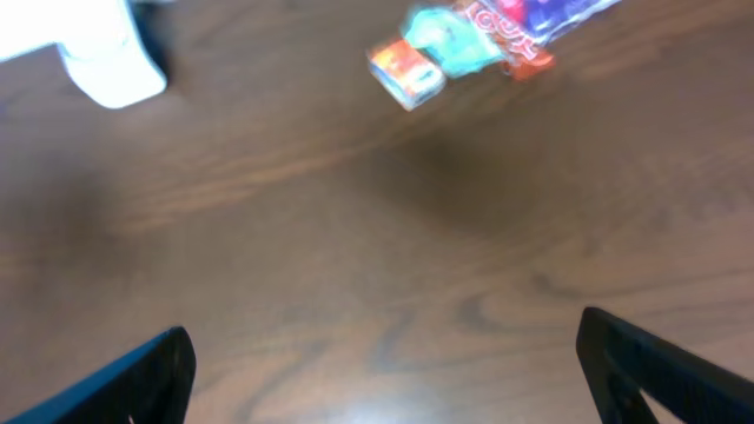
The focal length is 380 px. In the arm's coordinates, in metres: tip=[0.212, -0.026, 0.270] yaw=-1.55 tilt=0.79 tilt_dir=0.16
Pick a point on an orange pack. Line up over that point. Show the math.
Orange pack: pixel (527, 60)
Spot straight below the gripper: (416, 349)
Gap right in the image ≈ 0.128 m
Gap up in the image ≈ 0.290 m
Image right, in the arm's axes = (cos(yaw), sin(yaw)) = (cos(-1.55), sin(-1.55)) = (0.021, -1.000)
Image up, in the arm's axes = (-sin(yaw), cos(yaw)) = (1.000, 0.021)
Move = gap right × image right + gap up × image up = 0.128 × (0.021, -1.000) + 0.290 × (1.000, 0.021) = (0.293, -0.122) m
New position = tip + move = (0.212, -0.026) + (0.293, -0.122) = (0.505, -0.148) m
Length of the move = √(0.293² + (-0.122)²) = 0.317 m
Lined up before moving (within 0.02 m)? 0.317 ≥ 0.02, so no
